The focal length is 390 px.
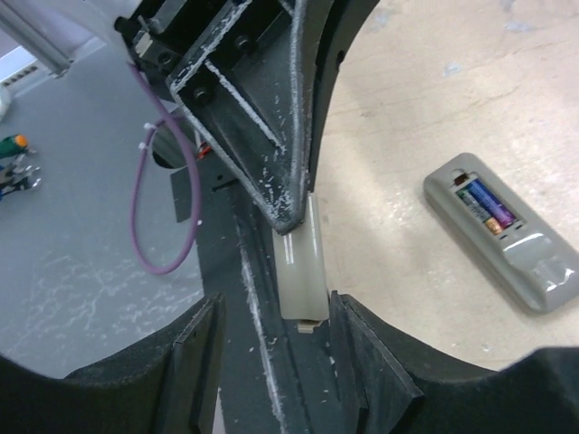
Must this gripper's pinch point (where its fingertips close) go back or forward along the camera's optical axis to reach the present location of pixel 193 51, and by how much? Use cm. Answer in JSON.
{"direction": "forward", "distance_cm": 2.1}

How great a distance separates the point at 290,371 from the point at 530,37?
36.4 centimetres

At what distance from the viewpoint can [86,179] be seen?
50.1 cm

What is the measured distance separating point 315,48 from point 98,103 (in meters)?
0.502

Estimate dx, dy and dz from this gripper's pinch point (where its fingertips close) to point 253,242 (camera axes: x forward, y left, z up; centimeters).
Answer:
(22.7, 3.0, 0.4)

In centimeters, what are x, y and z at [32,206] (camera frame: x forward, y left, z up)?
(52.1, 34.8, 1.4)

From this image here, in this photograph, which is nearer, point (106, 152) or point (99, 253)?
point (99, 253)

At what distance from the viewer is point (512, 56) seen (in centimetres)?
35.8

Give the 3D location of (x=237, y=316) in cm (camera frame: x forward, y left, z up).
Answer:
(34.8, 4.7, -8.9)

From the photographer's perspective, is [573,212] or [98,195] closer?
[573,212]

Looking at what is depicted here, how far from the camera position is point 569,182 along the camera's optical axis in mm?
300

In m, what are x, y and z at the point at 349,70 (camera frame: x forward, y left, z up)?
(0.421, -0.064, 0.157)

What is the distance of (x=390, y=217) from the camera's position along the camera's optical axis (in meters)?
0.341

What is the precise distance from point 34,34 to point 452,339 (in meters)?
0.697

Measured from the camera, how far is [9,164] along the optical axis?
55.7 cm

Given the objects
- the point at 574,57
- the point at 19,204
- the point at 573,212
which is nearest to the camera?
the point at 573,212

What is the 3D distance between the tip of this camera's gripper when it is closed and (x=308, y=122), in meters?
0.070

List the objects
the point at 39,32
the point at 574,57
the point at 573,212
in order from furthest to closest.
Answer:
the point at 39,32, the point at 574,57, the point at 573,212

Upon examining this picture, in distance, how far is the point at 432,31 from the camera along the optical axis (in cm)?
40.2

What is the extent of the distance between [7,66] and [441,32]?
0.713 meters

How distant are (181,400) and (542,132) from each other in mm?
349

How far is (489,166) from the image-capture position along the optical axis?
1.069 ft

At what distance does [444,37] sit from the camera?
1.291ft

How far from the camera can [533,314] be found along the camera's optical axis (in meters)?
0.275

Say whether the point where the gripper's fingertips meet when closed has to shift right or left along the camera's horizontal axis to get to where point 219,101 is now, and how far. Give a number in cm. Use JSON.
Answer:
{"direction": "left", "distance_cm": 2.8}

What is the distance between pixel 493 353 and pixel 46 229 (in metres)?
0.508

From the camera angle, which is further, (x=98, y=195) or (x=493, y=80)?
(x=98, y=195)
